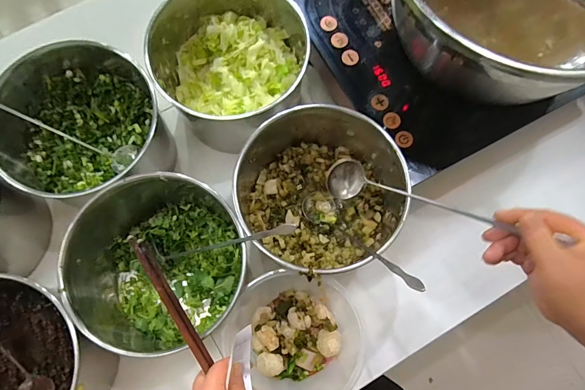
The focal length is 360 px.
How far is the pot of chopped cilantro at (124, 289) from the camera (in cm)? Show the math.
Edges: (58, 265), (247, 265)
Physical span ≈ 24.9 cm
Apparent span = 247 - 58 = 189 px
Distance = focal length · physical span / apparent span = 360 · 24.9 / 189 = 47.4 cm
